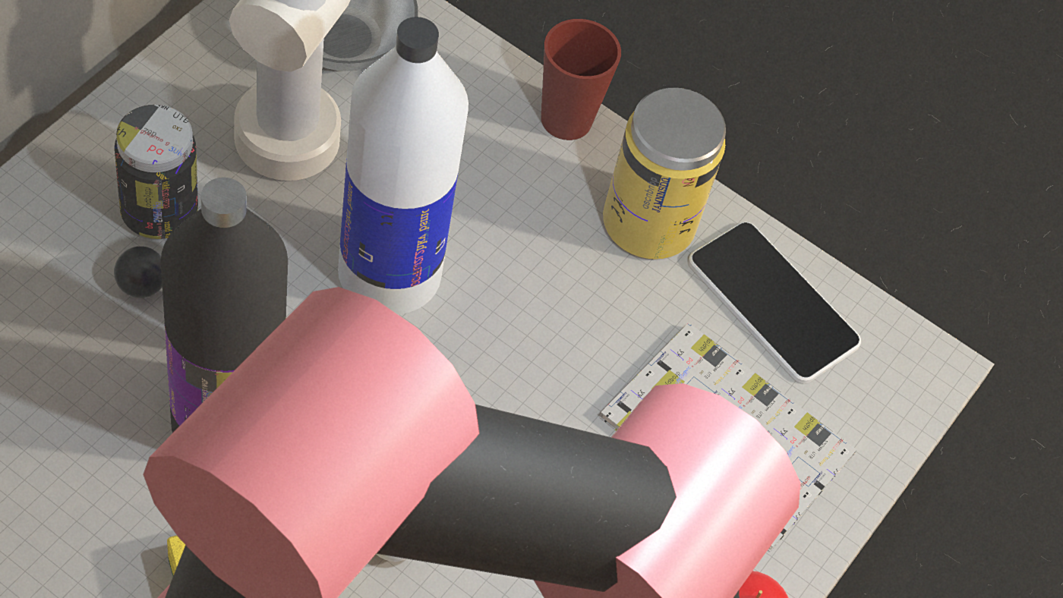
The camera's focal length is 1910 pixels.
**Which is further into the scene, the point at (968, 539) or the jar at (156, 170)? Tell me briefly.**
The point at (968, 539) sits farther back.

**Which is further into the scene, the phone at (774, 302) or the bottle at (218, 294)? Tell me briefly.**
The phone sits farther back.

**Which is further into the scene, the point at (212, 321) or the point at (184, 193)? Tell me briefly.**
The point at (184, 193) sits farther back.

**Which is further into the scene, the point at (348, 521) or the ball at (139, 272)? Tell me briefly.**
The ball at (139, 272) sits farther back.

**Which is further into the scene, the point at (793, 153) or the point at (19, 433)? Tell me briefly.**
The point at (793, 153) sits farther back.

**Depth reading at the point at (733, 20), in m? Tell me briefly.**
2.80 metres or so.

**Straight-line distance, the jar at (156, 170) to the phone at (774, 302), in m? Tell me briefly.**
Approximately 0.53 metres.

**The bottle at (218, 294) and the ball at (139, 272): distance, in m? Tell me briefly.**
Around 0.27 metres.

